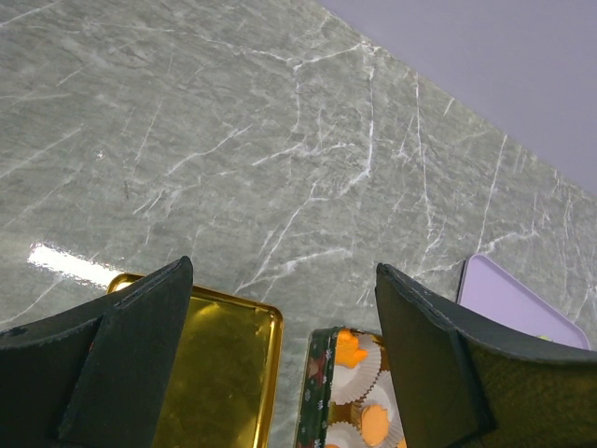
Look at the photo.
**Question:** How far would my fingertips travel in a straight line to get to the tin located at (312, 402)?
**Answer:** It's 0.267 m.

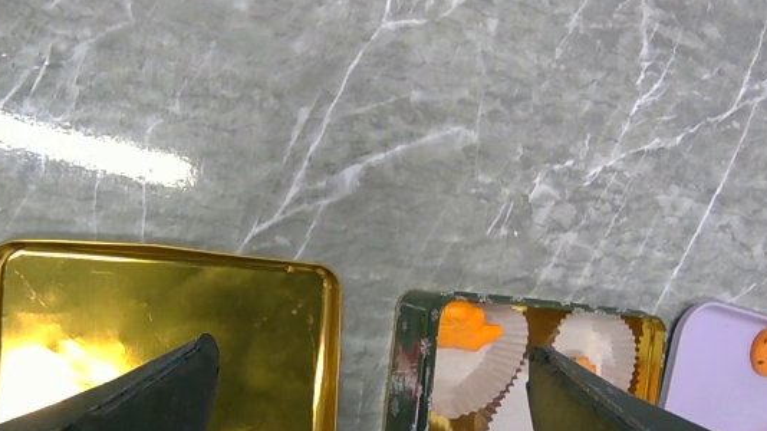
**Question:** How far would my fingertips travel in a straight line to get to the gold lid located at (151, 313)?
**Answer:** It's 0.189 m.

